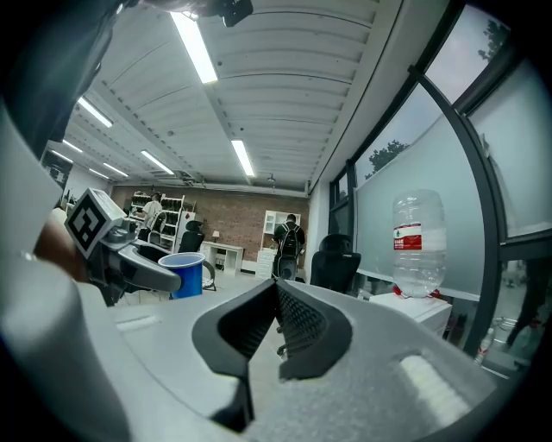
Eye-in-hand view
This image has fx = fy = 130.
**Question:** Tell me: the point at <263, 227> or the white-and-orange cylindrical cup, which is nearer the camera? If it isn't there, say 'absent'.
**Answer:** absent

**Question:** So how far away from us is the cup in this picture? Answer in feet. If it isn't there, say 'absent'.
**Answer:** 0.5

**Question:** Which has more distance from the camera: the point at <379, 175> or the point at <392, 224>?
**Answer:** point at <379, 175>

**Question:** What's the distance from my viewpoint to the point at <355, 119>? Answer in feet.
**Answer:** 4.0

